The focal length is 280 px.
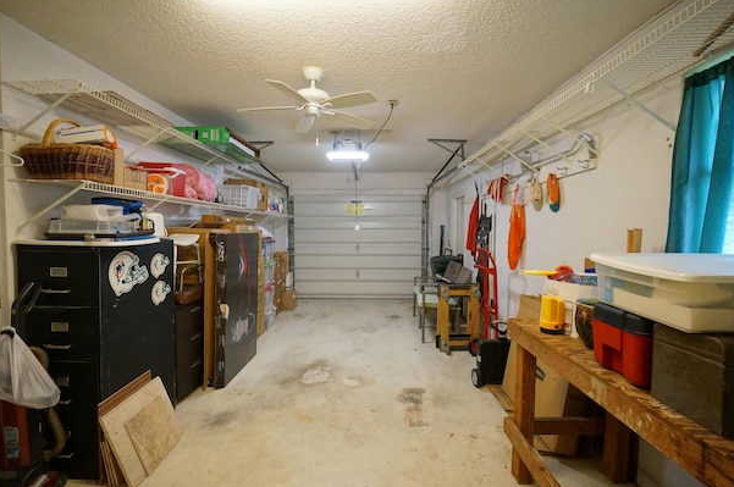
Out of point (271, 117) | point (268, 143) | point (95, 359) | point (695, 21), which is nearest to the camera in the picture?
point (695, 21)

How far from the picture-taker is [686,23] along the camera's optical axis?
1.21 metres

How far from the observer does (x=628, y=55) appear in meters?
1.33

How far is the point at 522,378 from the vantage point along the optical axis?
157 centimetres

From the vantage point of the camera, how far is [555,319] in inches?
54.2

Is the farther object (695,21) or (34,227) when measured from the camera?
(34,227)

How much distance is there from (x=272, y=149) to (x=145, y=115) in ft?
7.39

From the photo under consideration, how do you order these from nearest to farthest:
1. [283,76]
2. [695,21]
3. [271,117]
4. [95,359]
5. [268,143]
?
[695,21], [95,359], [283,76], [271,117], [268,143]

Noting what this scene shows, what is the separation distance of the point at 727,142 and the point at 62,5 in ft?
10.5

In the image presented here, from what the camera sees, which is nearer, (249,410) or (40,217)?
(40,217)

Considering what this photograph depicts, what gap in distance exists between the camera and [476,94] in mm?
2451

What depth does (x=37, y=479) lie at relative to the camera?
4.92 feet

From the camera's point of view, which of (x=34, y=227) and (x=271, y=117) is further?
(x=271, y=117)

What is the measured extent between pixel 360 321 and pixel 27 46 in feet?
14.0

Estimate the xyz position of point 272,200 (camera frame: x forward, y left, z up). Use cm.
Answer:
(476, 159, 73)

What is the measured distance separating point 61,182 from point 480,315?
385 cm

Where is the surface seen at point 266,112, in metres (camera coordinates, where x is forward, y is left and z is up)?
(2.84, 1.01, 1.32)

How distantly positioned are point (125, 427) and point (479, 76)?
130 inches

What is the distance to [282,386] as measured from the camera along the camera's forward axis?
8.60 feet

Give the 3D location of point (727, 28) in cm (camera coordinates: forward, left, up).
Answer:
(116, -146, 87)

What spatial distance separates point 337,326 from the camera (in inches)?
172

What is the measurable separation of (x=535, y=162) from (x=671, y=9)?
1.32 meters

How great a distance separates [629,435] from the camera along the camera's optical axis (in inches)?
62.5
